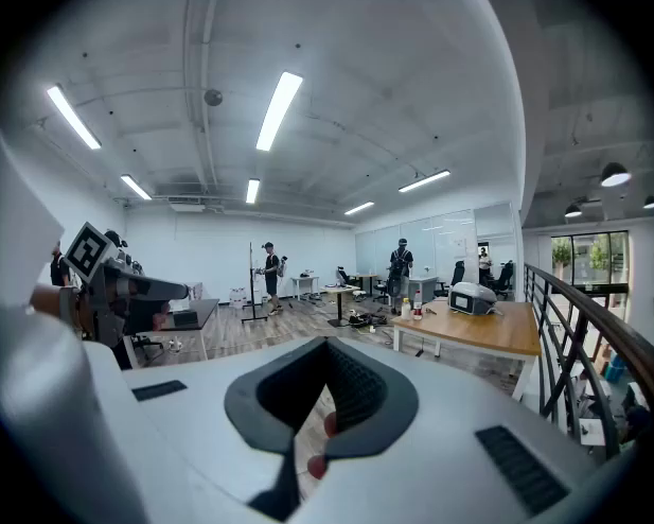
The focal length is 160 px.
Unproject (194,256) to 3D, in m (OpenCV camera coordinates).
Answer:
(-4.087, -0.161, 4.163)

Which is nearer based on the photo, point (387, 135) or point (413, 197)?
point (387, 135)

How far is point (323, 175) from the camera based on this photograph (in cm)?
434.0

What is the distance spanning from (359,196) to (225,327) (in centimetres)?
566.3

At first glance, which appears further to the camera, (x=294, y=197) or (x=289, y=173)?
(x=294, y=197)

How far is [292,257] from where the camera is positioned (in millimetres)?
5574

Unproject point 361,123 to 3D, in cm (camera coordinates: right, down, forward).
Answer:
(64.8, -259.8, 241.1)

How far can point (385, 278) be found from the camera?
17.331ft

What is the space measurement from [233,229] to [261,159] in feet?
8.14

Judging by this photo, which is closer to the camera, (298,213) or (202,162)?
(202,162)

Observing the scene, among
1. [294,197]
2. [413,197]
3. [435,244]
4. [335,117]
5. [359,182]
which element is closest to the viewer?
[335,117]

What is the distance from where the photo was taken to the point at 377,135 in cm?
269.1

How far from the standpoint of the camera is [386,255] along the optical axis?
5.30m

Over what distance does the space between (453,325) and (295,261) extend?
16.837 feet

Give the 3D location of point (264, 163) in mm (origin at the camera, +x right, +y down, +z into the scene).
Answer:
(-1576, -2447, 3506)

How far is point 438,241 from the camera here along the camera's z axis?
12.350ft

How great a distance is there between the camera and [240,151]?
2.87 metres

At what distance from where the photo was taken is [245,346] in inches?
86.62

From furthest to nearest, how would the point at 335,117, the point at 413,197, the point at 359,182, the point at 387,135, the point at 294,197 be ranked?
the point at 294,197 → the point at 359,182 → the point at 413,197 → the point at 387,135 → the point at 335,117

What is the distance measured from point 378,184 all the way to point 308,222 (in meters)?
2.85

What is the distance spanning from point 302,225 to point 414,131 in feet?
14.77

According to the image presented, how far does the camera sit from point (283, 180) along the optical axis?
4457 millimetres

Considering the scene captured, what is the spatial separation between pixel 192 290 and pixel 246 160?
3488mm
